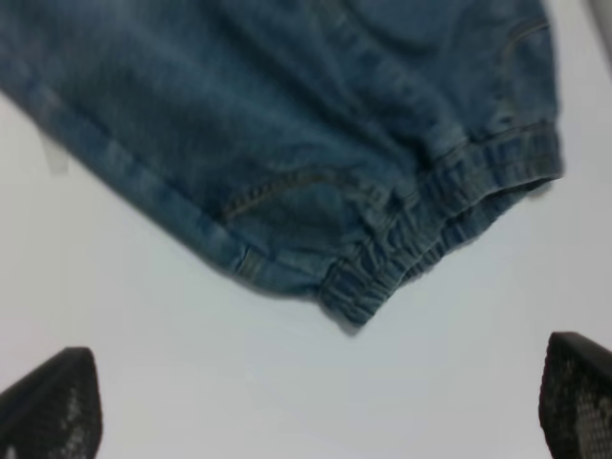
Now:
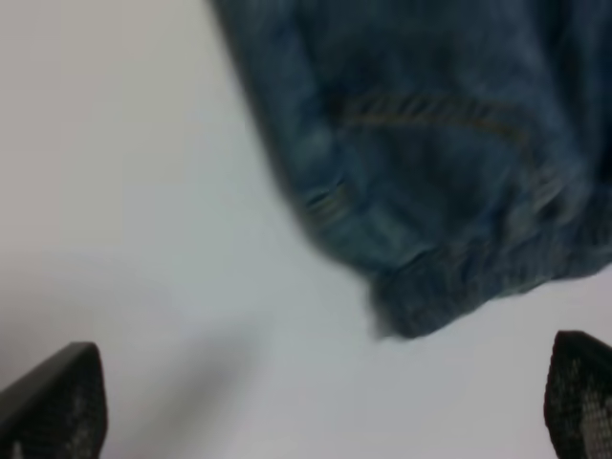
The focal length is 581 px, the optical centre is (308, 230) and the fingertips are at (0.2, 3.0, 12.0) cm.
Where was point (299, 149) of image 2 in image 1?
[211, 244]
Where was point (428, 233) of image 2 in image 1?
[326, 253]
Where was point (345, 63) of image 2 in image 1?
[206, 191]
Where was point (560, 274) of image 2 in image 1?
[452, 238]
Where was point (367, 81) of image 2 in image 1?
[225, 193]
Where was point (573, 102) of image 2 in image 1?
[364, 140]
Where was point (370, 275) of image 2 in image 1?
[308, 295]
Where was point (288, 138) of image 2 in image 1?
[200, 241]
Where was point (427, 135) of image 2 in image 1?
[276, 201]
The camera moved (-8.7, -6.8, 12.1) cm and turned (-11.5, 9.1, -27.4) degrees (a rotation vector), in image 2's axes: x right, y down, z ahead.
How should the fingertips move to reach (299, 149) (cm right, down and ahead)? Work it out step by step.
In image 1: (211, 244)
Lens distortion: small
Without the rotation = (211, 244) rotated by (11.5, -9.1, 27.4) degrees = (146, 56)
Shift in x = 146 - 299 = -153 px
Pixels from centre = 146 - 308 = -162 px
Depth = (focal length × move right - pixels from centre × move ahead) / shift = (581 × (-8.7) - (-162) × 12.1) / (-153) = (-5054.7 - (-1960.2)) / (-153) = -3094.5 / (-153) = 20.2 cm
Right of the camera = (x - centre x) × depth / focal length = (299 - 308) × 20.2 / 581 = -0.3 cm
Down from the camera = (y - centre y) × depth / focal length = (149 - 230) × 20.2 / 581 = -2.8 cm
From the fingertips = (right, down, depth) - fingertips = (-0.3, -2.8, 20.2) - (0.2, 3.0, 12.0) = (-0.5, -5.8, 8.2) cm
Between the fingers? no
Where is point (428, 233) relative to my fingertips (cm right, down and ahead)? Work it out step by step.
In image 1: (326, 253)
Lens distortion: small
Without the rotation = (326, 253) rotated by (11.5, -9.1, 27.4) degrees = (251, 123)
Shift in x = 251 - 428 = -177 px
Pixels from centre = 251 - 308 = -57 px
Depth = (focal length × move right - pixels from centre × move ahead) / shift = (581 × (-8.7) - (-57) × 12.1) / (-177) = (-5054.7 - (-689.7)) / (-177) = -4365 / (-177) = 24.7 cm
Right of the camera = (x - centre x) × depth / focal length = (428 - 308) × 24.7 / 581 = 5.1 cm
Down from the camera = (y - centre y) × depth / focal length = (233 - 230) × 24.7 / 581 = 0.1 cm
From the fingertips = (right, down, depth) - fingertips = (5.1, 0.1, 24.7) - (0.2, 3.0, 12.0) = (4.9, -2.9, 12.7) cm
Between the fingers? no
